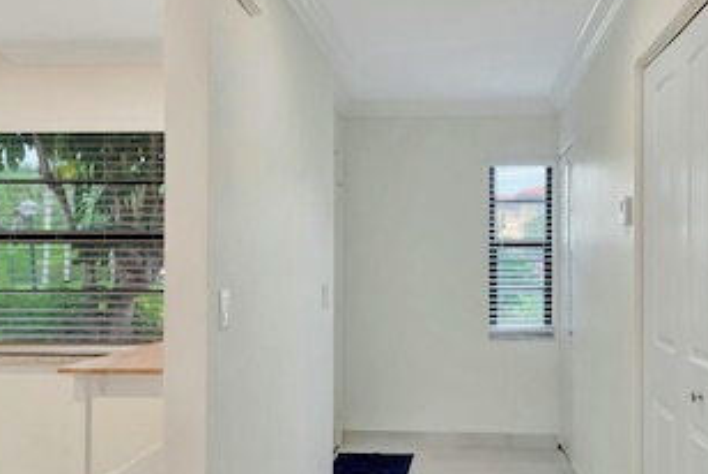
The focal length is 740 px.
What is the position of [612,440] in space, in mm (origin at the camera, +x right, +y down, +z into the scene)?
(1224, 963, 3327)

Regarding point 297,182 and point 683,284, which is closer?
point 683,284

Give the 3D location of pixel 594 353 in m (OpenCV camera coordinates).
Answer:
(1.31, 0.63, 3.87)

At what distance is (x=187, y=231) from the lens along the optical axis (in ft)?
7.23

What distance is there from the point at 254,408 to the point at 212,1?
1.37 meters

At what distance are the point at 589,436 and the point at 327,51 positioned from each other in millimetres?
2559

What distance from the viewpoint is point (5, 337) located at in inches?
180

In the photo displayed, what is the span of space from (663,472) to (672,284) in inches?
27.8

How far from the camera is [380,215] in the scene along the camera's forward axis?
5.63 m

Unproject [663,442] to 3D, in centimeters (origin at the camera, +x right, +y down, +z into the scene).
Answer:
(114, 76, 257)

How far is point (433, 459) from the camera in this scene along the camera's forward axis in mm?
5105

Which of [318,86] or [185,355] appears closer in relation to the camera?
[185,355]

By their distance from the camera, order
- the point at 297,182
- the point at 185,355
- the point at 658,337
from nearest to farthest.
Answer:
the point at 185,355, the point at 658,337, the point at 297,182

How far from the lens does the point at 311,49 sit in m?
3.72

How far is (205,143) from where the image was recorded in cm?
221

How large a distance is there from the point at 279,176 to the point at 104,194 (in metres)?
1.89

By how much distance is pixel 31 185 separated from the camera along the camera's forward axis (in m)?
4.60

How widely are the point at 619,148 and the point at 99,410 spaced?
3183mm

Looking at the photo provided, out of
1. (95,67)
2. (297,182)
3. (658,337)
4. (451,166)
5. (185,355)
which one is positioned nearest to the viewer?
(185,355)

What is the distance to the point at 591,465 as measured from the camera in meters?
3.89

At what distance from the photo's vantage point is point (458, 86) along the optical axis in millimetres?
4919

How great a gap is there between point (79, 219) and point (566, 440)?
343 centimetres
